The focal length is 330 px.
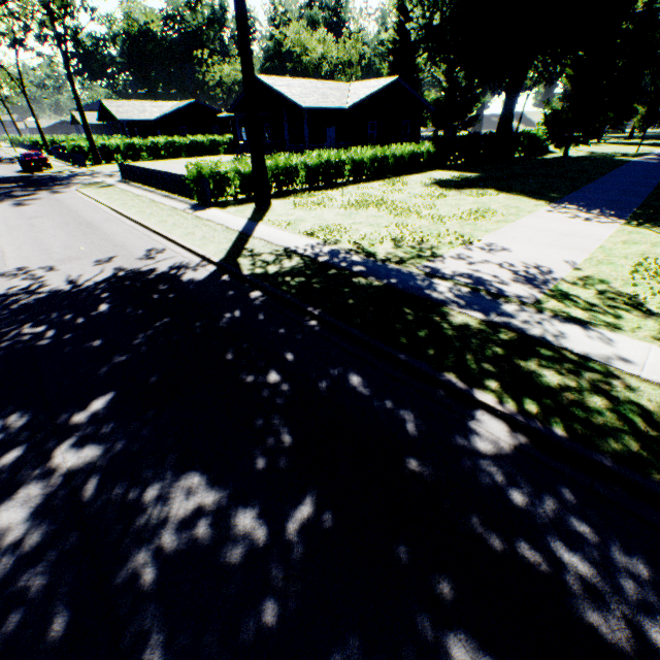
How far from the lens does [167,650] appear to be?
249cm

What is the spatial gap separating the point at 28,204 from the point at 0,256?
10443 millimetres

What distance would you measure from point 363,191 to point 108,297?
1553 cm

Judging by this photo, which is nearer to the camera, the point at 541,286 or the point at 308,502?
the point at 308,502

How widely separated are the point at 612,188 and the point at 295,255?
20.0 m

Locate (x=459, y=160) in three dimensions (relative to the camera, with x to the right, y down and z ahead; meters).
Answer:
(11.75, -15.41, 29.97)

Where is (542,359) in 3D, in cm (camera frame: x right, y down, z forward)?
(340, 47, 527)

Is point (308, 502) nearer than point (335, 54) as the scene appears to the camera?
Yes

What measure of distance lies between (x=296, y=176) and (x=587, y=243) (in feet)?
48.8

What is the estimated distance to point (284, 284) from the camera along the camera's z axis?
7973mm

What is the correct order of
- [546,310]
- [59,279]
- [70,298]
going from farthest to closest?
[59,279] > [70,298] > [546,310]

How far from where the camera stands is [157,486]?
11.9 ft

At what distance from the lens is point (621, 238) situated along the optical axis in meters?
10.8

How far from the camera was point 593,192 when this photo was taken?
17.7 m

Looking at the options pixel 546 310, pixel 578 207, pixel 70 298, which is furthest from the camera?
pixel 578 207

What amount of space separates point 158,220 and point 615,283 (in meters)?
15.6

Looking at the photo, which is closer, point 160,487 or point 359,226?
point 160,487

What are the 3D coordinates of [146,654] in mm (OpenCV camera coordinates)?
(-1372, 2430, 2473)

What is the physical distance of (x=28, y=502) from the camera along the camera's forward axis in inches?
138

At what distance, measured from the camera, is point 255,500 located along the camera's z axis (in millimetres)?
3473

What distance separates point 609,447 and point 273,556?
154 inches

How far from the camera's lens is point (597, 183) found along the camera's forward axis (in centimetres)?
2022

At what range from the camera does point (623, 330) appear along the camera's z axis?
6125 millimetres
